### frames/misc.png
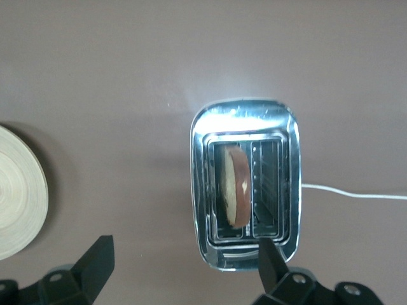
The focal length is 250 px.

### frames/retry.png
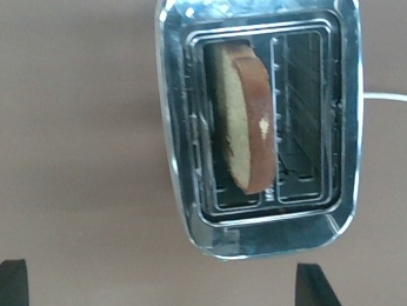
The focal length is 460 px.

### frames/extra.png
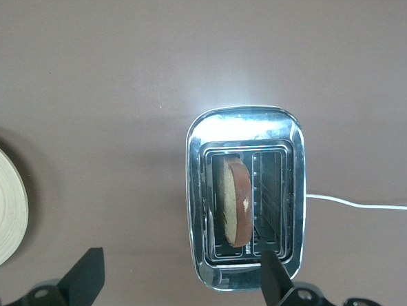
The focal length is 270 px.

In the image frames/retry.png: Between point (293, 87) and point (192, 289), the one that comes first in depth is point (293, 87).
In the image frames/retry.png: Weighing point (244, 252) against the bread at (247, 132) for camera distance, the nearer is the bread at (247, 132).
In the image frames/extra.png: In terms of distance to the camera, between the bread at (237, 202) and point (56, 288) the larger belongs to the bread at (237, 202).
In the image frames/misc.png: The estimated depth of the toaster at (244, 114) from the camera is 33 cm.
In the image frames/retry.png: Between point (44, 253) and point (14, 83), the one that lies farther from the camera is point (44, 253).
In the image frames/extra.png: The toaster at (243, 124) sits 33 cm from the camera.
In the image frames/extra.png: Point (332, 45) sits 50 cm from the camera.
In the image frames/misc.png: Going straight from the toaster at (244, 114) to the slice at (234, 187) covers 10 cm.
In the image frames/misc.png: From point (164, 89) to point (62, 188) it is 31 cm.
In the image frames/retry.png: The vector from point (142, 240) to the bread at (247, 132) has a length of 34 cm.
